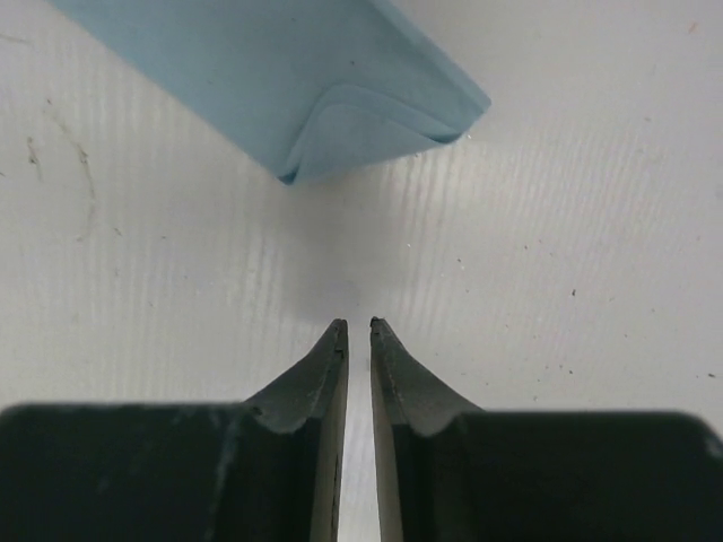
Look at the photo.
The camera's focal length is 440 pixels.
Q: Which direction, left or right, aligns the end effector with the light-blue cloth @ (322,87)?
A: left
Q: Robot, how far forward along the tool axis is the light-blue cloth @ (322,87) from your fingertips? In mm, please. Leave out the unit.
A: 67
